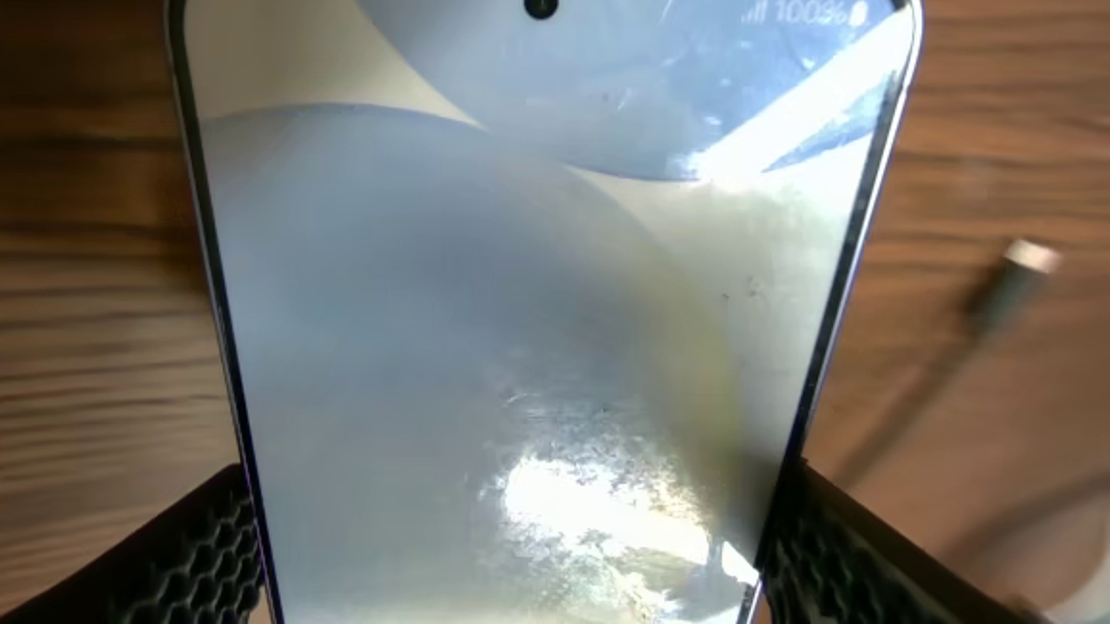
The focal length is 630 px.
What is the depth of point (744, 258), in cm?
6.9
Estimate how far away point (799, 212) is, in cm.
6.7
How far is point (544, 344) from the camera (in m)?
0.074
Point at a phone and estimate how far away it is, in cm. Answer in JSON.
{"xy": [540, 141], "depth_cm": 6.4}
